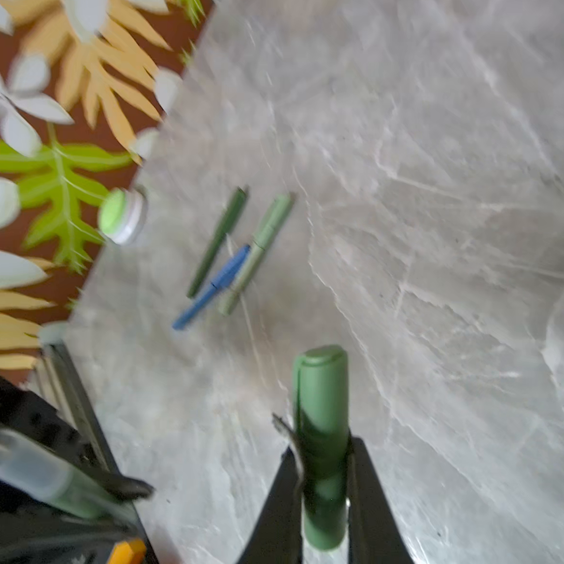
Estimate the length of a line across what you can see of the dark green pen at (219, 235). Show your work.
Physical size ≈ 13.9 cm
Edge pixels: (188, 297), (244, 189)
Apparent size = √((244 − 188)² + (297 − 189)²) = 122 px
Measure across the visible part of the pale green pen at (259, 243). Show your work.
Physical size ≈ 13.9 cm
Edge pixels: (220, 311), (288, 193)
Apparent size = √((288 − 220)² + (311 − 193)²) = 136 px
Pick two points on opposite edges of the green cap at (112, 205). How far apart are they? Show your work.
Physical size ≈ 7.2 cm
Edge pixels: (104, 233), (118, 188)
Apparent size = √((118 − 104)² + (233 − 188)²) = 47 px
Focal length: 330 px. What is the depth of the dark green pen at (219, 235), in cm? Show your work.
Depth = focal length × physical size / apparent size = 330 × 13.9 / 122 = 37.6 cm
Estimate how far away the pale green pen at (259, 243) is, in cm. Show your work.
Depth = focal length × physical size / apparent size = 330 × 13.9 / 136 = 33.7 cm
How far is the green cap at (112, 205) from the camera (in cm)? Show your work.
Depth = focal length × physical size / apparent size = 330 × 7.2 / 47 = 50.6 cm
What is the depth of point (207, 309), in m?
0.38
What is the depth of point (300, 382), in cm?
8.3
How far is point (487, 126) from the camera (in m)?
0.25
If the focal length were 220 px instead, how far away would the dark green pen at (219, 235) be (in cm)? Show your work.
Depth = focal length × physical size / apparent size = 220 × 13.9 / 122 = 25.1 cm
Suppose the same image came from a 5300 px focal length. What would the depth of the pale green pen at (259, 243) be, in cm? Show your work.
Depth = focal length × physical size / apparent size = 5300 × 13.9 / 136 = 541.7 cm
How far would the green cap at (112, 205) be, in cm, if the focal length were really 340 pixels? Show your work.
Depth = focal length × physical size / apparent size = 340 × 7.2 / 47 = 52.1 cm
